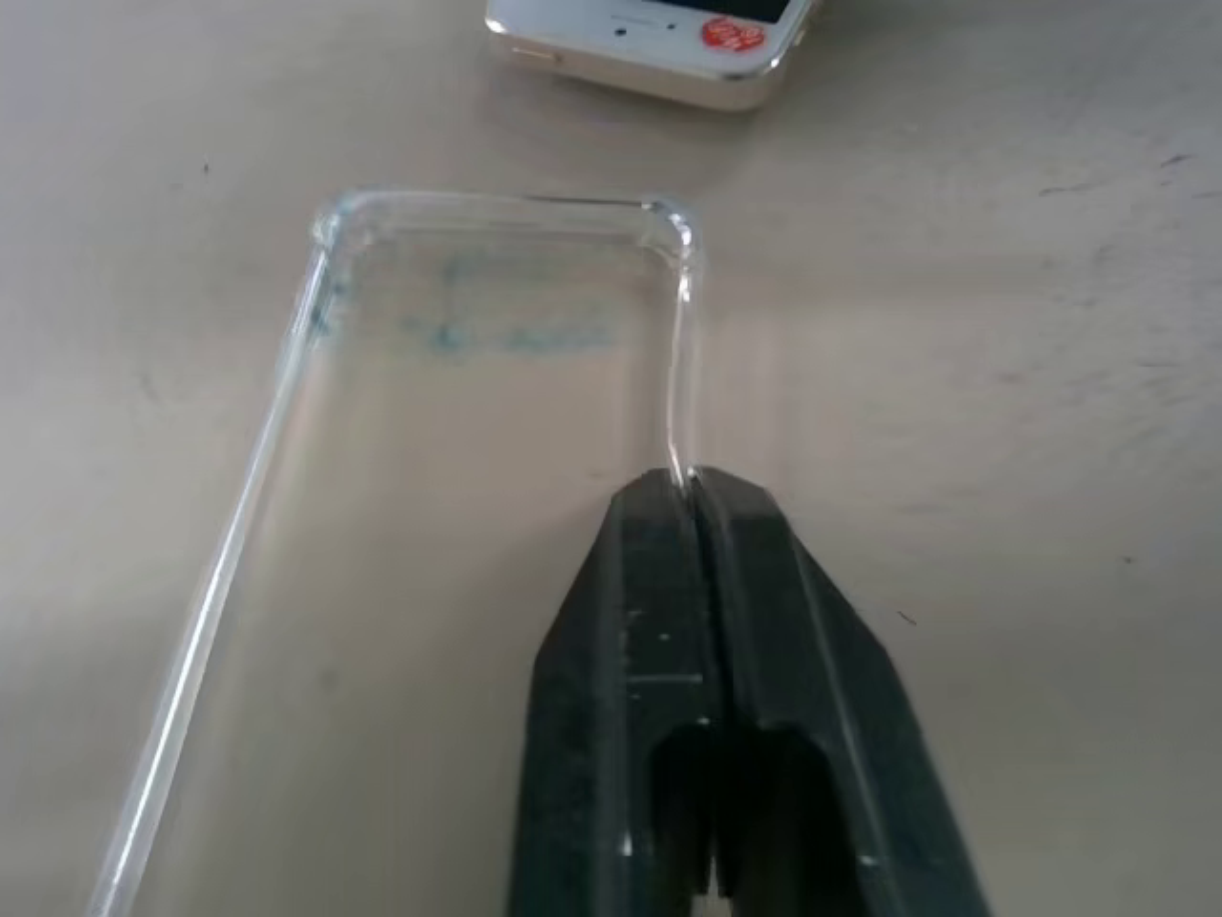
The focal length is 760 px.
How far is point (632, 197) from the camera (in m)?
0.124
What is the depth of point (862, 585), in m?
0.092
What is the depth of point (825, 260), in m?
0.115
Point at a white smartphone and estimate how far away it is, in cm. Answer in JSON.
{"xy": [701, 52], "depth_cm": 12.7}
